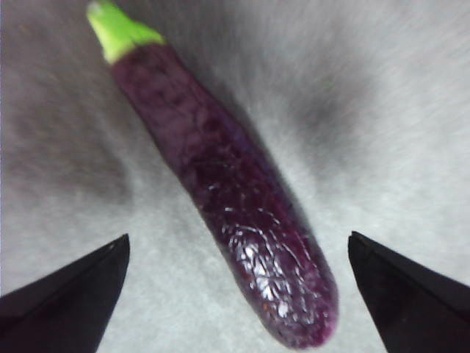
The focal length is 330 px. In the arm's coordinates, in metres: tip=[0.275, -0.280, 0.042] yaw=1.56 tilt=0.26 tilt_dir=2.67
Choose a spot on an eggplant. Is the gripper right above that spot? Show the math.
Eggplant: pixel (235, 214)
Where the gripper would land: (240, 244)
Gap right in the picture: about -0.002 m
Gap up in the picture: about 0.014 m
Picture right, in the arm's axes = (cos(yaw), sin(yaw)) = (cos(1.56), sin(1.56)) = (0.011, 1.000)
Picture up, in the arm's axes = (-sin(yaw), cos(yaw)) = (-1.000, 0.011)
Move = gap right * picture right + gap up * picture up = -0.002 * (0.011, 1.000) + 0.014 * (-1.000, 0.011) = (-0.014, -0.002) m
Target = tip + move = (0.275, -0.280) + (-0.014, -0.002) = (0.261, -0.282) m
Length of the move = sqrt((-0.014)^2 + (-0.002)^2) = 0.014 m
Lined up (within 0.02 m)? 0.014 < 0.02, so yes
